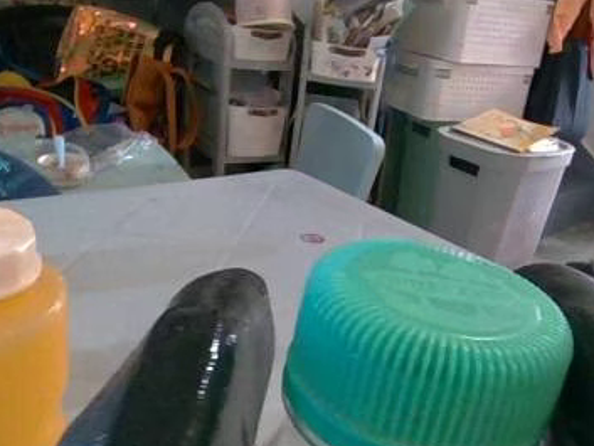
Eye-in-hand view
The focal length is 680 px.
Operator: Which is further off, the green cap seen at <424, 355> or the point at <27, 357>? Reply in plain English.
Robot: Of the green cap seen at <424, 355> and the point at <27, 357>, the one with the larger depth is the point at <27, 357>.
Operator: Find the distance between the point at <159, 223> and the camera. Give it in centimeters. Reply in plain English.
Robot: The point at <159, 223> appears at a camera distance of 62.9 centimeters.
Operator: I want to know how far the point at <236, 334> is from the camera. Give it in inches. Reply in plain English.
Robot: Along the camera's viewing axis, the point at <236, 334> is 3.0 inches out.
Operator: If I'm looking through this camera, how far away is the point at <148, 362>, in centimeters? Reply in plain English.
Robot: From the lens, the point at <148, 362> is about 7.0 centimeters away.
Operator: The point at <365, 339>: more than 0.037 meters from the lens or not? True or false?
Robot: True.
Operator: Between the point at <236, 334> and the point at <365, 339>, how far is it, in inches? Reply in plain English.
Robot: The 3D distance between the point at <365, 339> and the point at <236, 334> comes to 0.6 inches.
